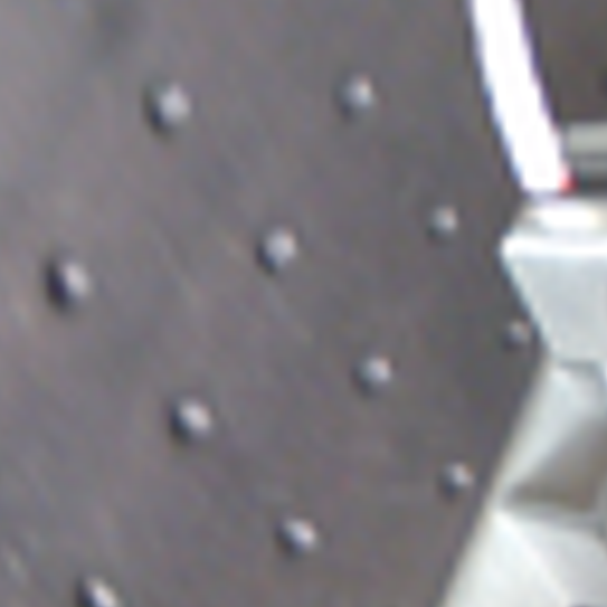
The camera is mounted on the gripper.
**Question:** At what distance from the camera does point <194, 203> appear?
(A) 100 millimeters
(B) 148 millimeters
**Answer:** (B)

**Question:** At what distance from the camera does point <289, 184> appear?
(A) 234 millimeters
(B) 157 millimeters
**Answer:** (B)

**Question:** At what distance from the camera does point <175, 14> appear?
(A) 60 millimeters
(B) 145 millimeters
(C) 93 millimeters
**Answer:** (B)

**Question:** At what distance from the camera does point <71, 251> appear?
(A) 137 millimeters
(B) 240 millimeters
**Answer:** (A)

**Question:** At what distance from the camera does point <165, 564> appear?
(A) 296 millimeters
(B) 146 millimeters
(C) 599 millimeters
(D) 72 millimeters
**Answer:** (B)

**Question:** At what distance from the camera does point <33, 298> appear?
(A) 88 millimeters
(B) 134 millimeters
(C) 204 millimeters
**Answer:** (B)

